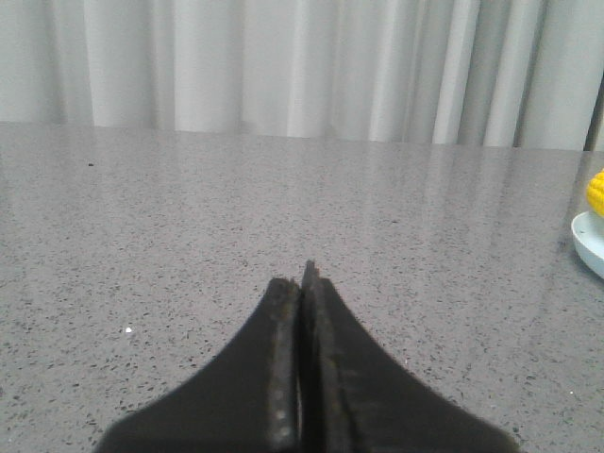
How much distance separates the camera from point (256, 276)? [cm]
~32.1 cm
What is the true 3D distance from point (256, 276) to point (526, 297)? [cm]
~18.3 cm
How far is point (133, 383) to point (386, 61)? [cm]
~59.9 cm
From where this photo was taken, how far away is point (154, 330)? [cm]
~26.0 cm
What's the depth to point (133, 383)? [cm]
~22.2 cm
Say which is more distant from the camera: point (386, 61) or point (526, 297).
point (386, 61)
